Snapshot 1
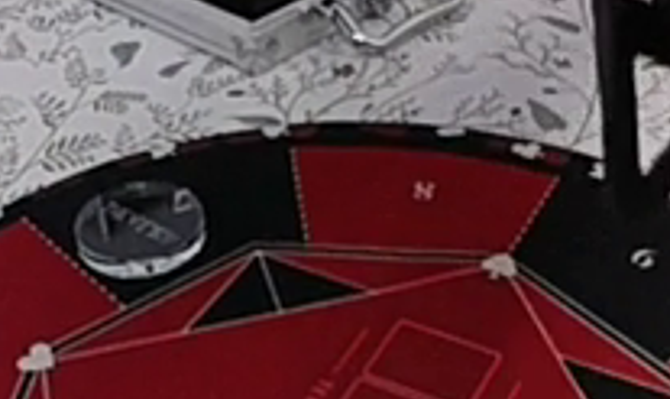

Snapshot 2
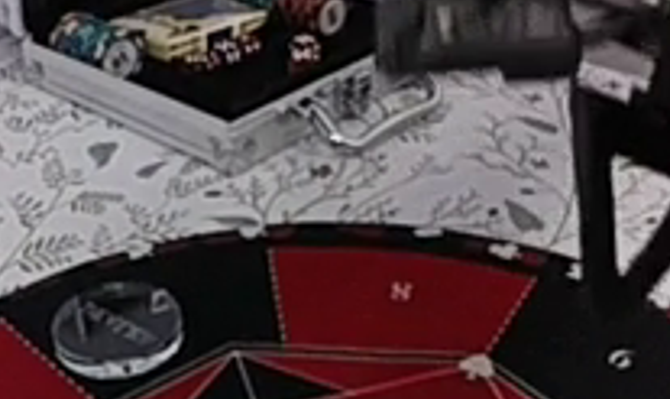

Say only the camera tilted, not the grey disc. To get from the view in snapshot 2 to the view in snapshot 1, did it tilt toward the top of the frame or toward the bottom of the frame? toward the bottom of the frame
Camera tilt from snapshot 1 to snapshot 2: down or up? up
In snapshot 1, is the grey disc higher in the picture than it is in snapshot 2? yes
